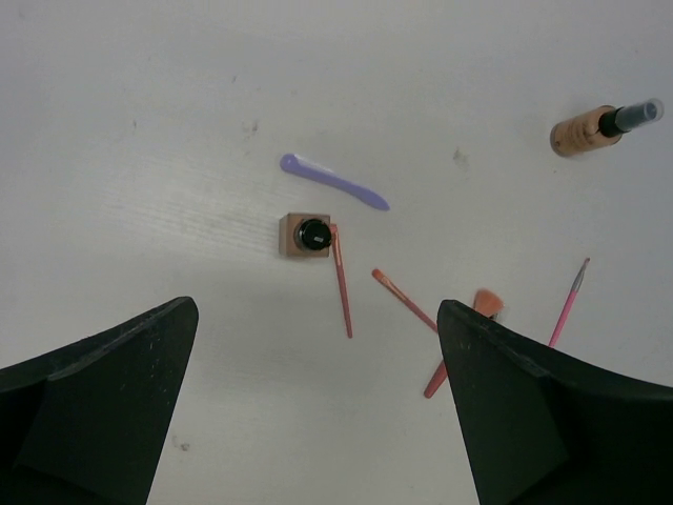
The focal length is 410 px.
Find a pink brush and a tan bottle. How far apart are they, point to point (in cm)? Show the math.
Pink brush: pixel (580, 276), depth ~ 42.4 cm
Tan bottle: pixel (596, 128), depth ~ 36.4 cm
Offset across the image ~ 13.6 cm
Depth offset = 42.4 - 36.4 = 6.0 cm
Distance = sqrt(offset across the image**2 + depth offset**2) = sqrt(13.6**2 + 6.0**2) = 14.9 cm
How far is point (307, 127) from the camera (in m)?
0.360
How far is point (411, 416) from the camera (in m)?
0.385
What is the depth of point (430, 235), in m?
0.388
